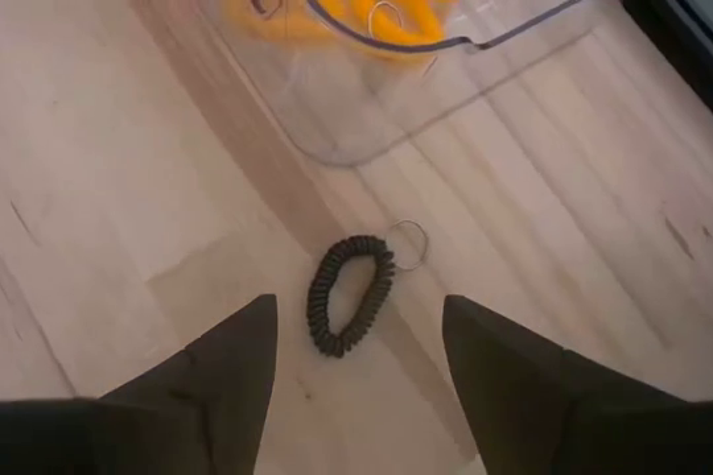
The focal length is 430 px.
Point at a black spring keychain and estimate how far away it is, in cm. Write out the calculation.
Position in the image: (361, 246)
Endpoints: (312, 336), (404, 221)
Apparent size = √((404 − 312)² + (336 − 221)²) = 147 px
Physical size ≈ 7.5 cm
Distance = focal length × physical size ÷ apparent size = 430 × 7.5 ÷ 147 = 21.9 cm
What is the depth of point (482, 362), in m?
0.085
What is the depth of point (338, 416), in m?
0.194
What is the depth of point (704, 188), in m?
0.255
